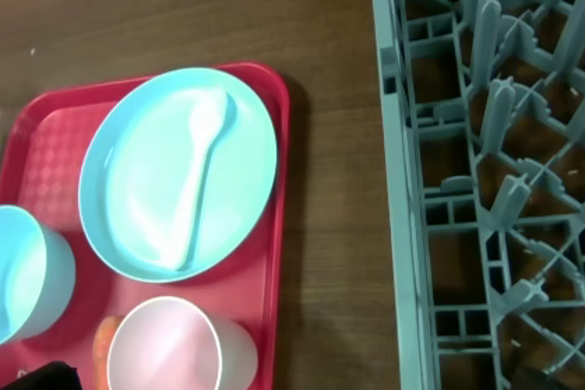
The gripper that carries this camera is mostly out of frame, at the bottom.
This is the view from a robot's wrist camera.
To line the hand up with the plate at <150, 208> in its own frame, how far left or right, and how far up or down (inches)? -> left: 4.8 inches; down: 3.2 inches
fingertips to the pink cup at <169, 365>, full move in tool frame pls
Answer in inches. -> left: 3.3 inches; down: 5.9 inches; forward: 6.7 inches
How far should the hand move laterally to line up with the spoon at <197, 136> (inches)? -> left: 3.2 inches
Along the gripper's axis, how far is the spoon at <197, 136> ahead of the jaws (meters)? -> around 0.307 meters
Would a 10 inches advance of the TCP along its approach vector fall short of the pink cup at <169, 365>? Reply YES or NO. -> NO
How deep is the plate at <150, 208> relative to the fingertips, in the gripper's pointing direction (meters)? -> around 0.282 meters
